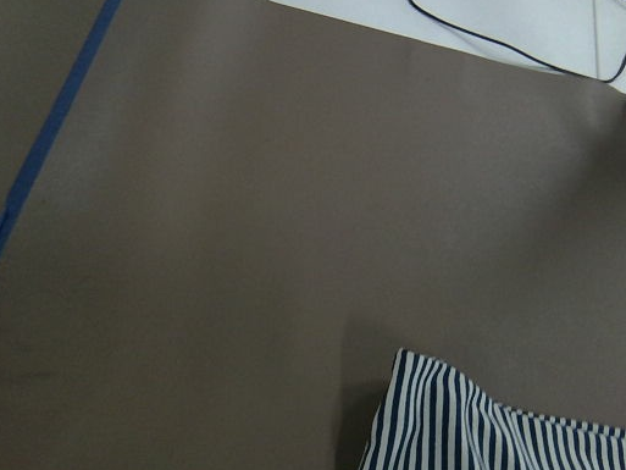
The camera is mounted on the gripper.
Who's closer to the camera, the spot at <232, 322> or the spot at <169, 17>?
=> spot at <232, 322>
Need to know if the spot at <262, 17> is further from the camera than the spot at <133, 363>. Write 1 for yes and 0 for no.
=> 1
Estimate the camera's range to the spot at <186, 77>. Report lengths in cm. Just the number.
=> 37
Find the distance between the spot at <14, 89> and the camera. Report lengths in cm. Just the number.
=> 35
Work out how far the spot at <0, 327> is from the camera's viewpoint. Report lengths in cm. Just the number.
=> 29
